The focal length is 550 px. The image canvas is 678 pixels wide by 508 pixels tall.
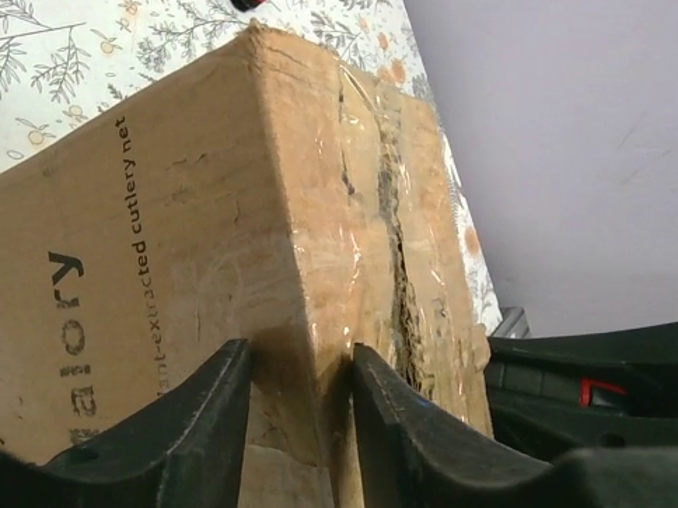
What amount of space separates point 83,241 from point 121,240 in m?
0.021

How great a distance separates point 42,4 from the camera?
330 millimetres

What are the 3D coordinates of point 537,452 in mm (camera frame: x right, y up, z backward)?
(83, -83, -230)

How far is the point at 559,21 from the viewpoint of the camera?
0.678m

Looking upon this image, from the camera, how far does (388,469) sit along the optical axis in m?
0.066

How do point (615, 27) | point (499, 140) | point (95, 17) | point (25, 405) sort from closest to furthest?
1. point (25, 405)
2. point (95, 17)
3. point (615, 27)
4. point (499, 140)

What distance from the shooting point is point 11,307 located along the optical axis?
213 mm

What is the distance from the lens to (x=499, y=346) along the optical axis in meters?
0.246

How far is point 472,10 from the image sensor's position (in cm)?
72.4

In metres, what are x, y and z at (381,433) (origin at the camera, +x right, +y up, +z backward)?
(0.007, -0.028, -0.084)

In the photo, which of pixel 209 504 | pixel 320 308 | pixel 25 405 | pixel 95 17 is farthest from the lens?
pixel 95 17

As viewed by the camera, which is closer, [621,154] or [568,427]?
[568,427]

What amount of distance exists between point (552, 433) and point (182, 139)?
17.8 cm

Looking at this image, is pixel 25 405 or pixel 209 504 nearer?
pixel 209 504

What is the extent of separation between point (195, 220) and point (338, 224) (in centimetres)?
3.9

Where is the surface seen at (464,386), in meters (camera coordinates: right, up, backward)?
(0.044, -0.047, -0.194)

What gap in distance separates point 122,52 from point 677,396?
14.65 inches

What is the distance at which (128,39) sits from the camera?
1.231ft

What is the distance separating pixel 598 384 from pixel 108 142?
215 mm

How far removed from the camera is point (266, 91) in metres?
0.137

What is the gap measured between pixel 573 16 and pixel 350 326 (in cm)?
66.0

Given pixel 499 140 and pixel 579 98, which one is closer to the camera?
pixel 579 98

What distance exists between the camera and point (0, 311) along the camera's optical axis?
0.219m
